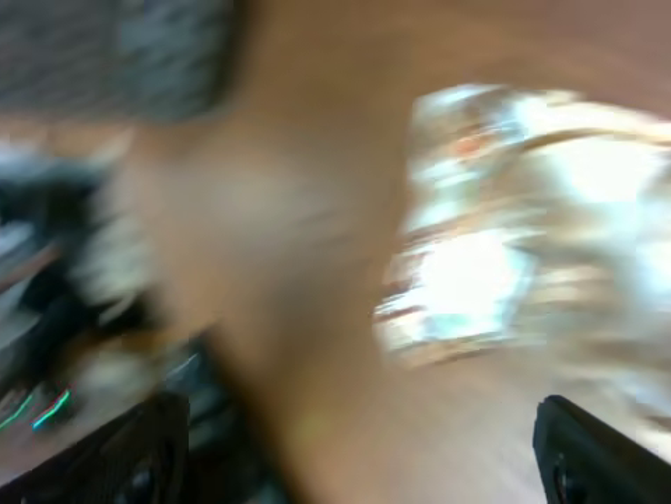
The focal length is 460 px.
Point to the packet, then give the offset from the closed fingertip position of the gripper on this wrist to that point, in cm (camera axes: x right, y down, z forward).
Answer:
[550,252], offset (10.1, -3.4, 12.4)

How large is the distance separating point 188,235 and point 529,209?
0.429 meters

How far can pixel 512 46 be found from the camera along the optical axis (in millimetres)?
233

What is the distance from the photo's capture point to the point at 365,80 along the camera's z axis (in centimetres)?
31.9

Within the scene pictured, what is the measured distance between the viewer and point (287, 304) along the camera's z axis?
15.63 inches

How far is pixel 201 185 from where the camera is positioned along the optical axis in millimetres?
527

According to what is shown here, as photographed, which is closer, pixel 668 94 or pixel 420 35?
pixel 668 94

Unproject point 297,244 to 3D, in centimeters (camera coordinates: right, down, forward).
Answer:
(-3.2, -0.6, 38.5)

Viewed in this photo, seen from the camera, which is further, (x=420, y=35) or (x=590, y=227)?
(x=420, y=35)

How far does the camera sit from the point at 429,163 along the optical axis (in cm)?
27.5

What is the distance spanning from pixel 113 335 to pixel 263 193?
1.600 m

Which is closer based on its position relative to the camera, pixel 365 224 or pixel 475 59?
pixel 475 59

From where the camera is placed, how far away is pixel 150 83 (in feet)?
1.265

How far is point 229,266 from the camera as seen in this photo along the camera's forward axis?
476 mm

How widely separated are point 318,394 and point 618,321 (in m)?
0.235

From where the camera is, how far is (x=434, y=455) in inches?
10.85

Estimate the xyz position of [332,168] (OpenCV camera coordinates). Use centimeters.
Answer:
(-0.2, -6.4, 34.8)

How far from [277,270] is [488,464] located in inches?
9.23
